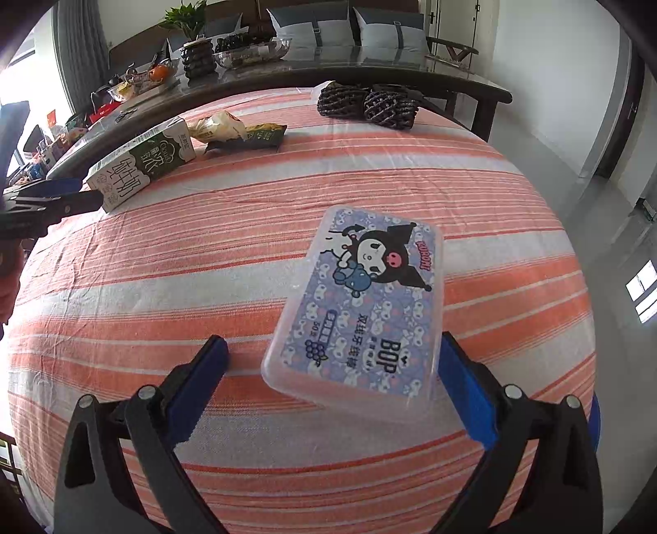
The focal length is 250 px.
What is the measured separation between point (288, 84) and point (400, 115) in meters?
0.295

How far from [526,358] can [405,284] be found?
0.293ft

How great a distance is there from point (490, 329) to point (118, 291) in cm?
23.1

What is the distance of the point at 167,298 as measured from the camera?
0.416 feet

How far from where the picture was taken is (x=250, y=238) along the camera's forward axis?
5.95 inches

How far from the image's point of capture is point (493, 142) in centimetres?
126.1

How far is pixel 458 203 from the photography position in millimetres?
170

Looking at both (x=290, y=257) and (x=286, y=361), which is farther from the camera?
(x=290, y=257)

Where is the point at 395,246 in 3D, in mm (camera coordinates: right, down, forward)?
(28, -11, 103)

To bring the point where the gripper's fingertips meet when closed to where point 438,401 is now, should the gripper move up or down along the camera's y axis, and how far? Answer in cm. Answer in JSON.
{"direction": "down", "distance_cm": 2.1}

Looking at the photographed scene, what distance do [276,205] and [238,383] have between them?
11.9 cm

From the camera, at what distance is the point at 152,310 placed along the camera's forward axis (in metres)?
0.122

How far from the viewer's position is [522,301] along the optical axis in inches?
4.71

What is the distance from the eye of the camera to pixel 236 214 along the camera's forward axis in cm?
16.6

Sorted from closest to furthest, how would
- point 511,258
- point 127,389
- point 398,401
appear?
point 398,401 → point 127,389 → point 511,258

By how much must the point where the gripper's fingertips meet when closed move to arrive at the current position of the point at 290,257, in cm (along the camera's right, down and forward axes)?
(-2.2, -4.5, 1.3)

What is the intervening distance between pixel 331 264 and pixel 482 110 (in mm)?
747

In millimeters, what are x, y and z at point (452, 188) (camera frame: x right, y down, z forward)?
(102, -68, 181)

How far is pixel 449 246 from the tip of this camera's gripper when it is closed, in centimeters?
9.3

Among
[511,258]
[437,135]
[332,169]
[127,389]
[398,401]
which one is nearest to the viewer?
[398,401]

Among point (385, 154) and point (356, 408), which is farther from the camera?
point (385, 154)

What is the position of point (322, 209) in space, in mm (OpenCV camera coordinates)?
(-3, -42, 165)

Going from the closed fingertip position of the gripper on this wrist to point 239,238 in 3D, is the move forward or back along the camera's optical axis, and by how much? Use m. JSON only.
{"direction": "forward", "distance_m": 0.023}

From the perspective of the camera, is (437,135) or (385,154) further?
(437,135)

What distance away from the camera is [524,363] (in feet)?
0.323

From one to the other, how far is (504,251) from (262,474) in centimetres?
18.9

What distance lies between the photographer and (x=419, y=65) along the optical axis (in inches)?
55.68
